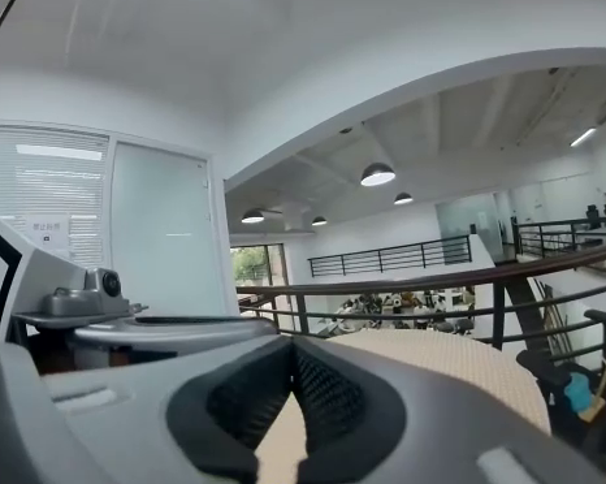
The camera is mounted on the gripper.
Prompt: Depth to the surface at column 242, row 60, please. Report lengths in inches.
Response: 74.2

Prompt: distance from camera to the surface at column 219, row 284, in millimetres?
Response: 1860

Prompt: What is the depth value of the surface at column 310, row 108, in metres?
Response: 1.408

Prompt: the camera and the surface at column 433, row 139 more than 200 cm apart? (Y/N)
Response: Y.

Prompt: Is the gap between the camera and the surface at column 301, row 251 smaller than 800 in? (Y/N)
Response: Y.

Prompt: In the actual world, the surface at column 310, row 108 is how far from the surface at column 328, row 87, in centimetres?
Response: 22.7

